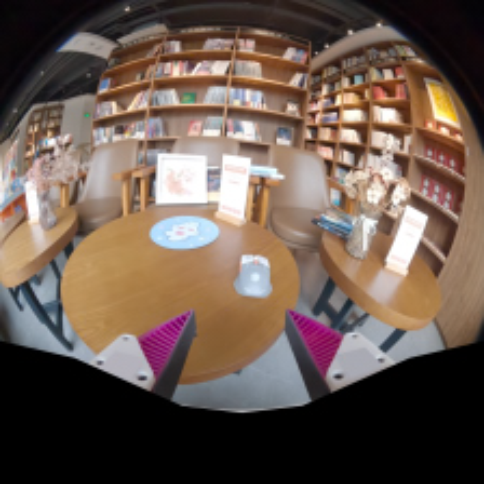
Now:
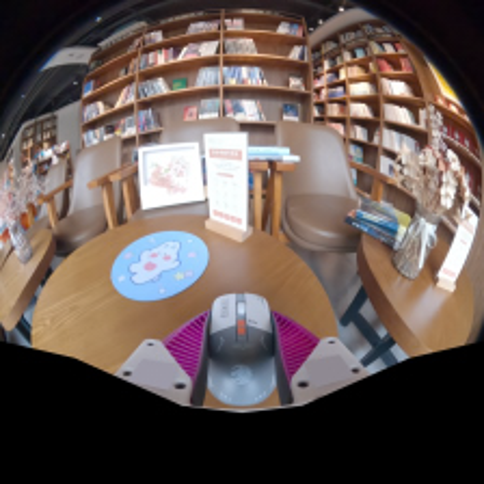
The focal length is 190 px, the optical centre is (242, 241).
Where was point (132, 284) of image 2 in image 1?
[169, 241]
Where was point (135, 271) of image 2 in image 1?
[169, 234]
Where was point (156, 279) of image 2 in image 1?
[186, 239]
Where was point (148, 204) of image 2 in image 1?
[161, 200]
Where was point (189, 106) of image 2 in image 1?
[194, 120]
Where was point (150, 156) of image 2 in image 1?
[166, 162]
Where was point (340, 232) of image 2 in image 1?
[311, 233]
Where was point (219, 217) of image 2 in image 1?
[225, 209]
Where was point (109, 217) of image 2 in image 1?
[124, 207]
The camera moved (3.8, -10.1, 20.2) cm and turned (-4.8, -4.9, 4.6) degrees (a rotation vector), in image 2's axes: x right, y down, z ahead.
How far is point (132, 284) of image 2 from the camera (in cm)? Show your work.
In image 1: (169, 241)
Lens distortion: too large to triangulate
Estimated depth ≈ 28.4 cm
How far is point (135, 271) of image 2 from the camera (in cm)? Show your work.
In image 1: (169, 234)
Lens distortion: too large to triangulate
Estimated depth ≈ 31.0 cm
